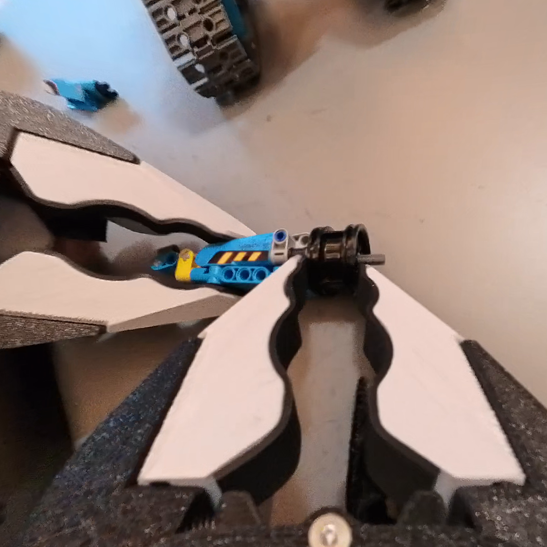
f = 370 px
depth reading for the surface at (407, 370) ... 79 millimeters
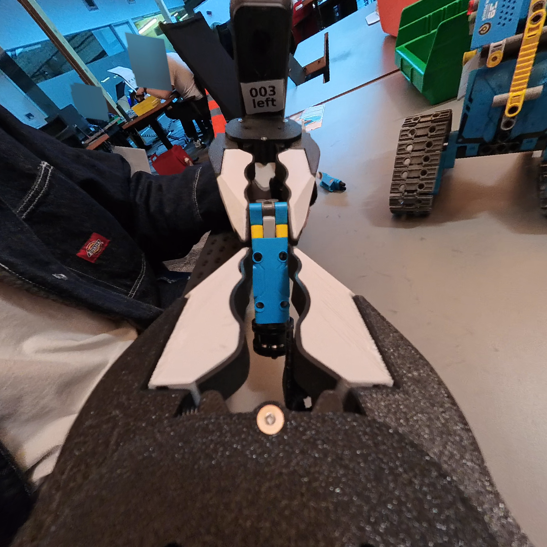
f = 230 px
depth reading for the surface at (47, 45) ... 4031 millimeters
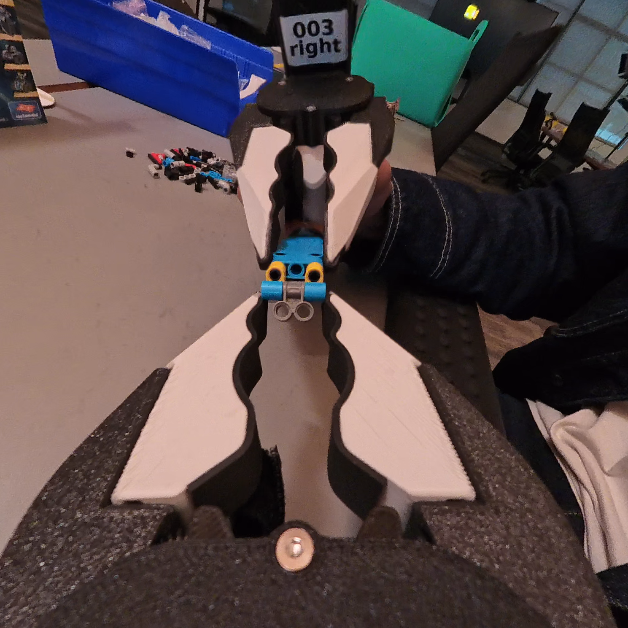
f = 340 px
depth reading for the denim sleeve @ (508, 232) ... 329 millimeters
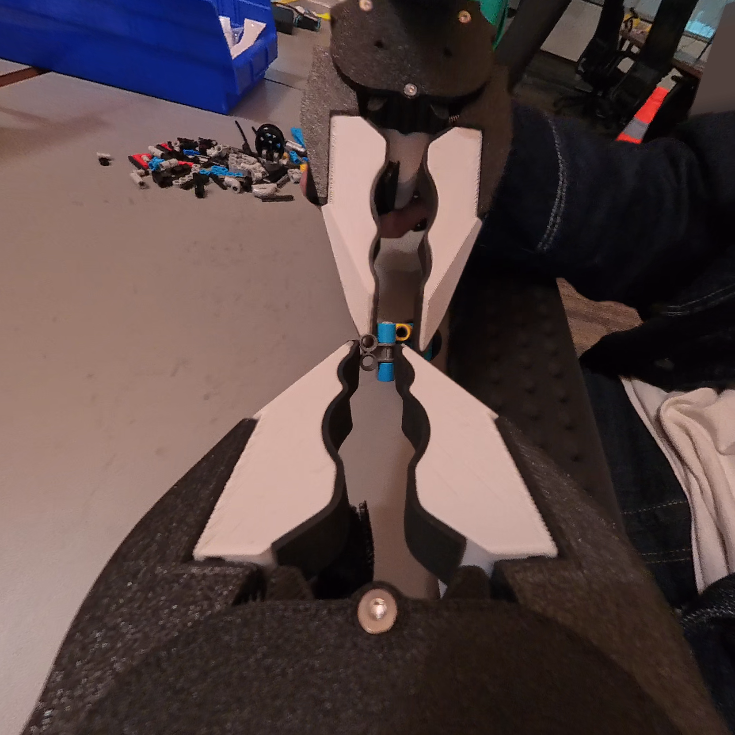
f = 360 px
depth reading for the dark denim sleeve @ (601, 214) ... 280 millimeters
